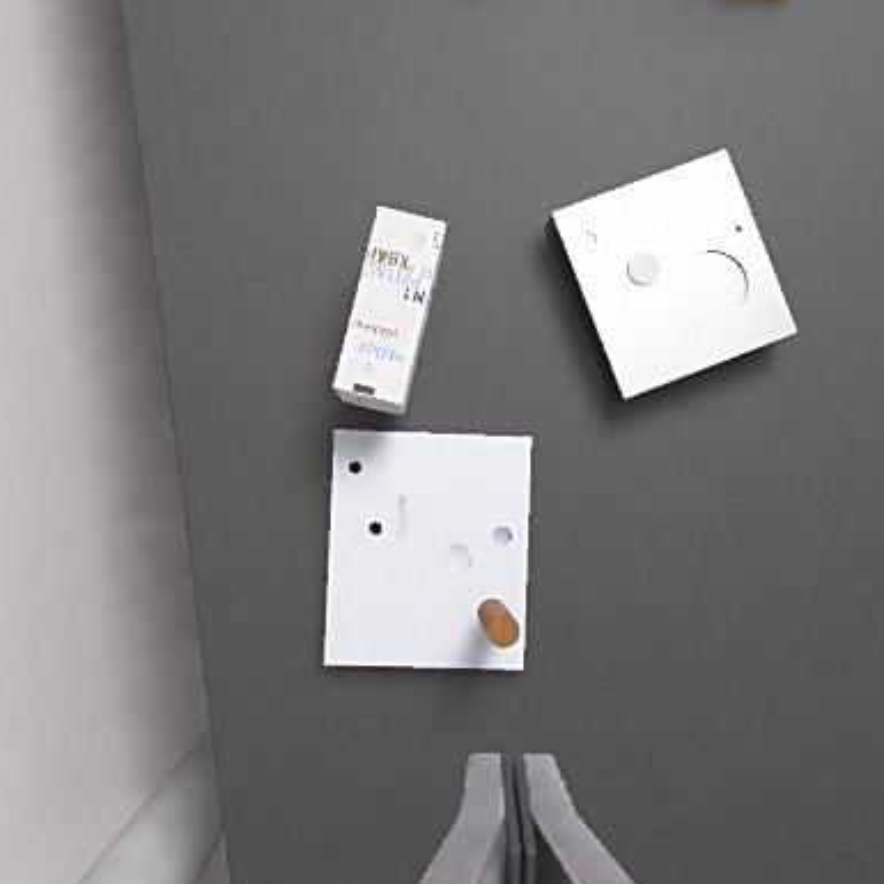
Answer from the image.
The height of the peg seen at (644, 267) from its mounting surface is 6 mm.
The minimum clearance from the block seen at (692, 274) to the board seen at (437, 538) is 68 mm.
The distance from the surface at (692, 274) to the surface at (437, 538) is 261 mm.
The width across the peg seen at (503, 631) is 21 mm.
